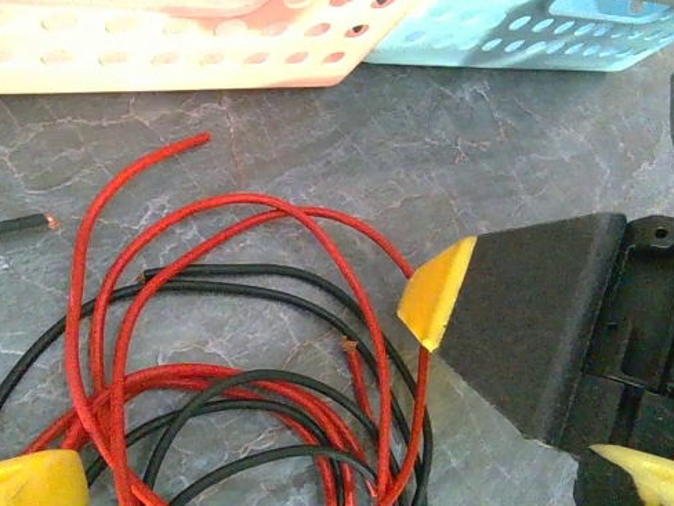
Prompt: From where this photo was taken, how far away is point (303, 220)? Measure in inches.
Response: Around 7.1 inches.

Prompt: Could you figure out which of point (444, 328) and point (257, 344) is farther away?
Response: Point (257, 344).

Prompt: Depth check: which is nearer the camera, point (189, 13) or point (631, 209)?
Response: Point (189, 13).

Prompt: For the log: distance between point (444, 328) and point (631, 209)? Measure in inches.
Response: Around 8.0 inches.

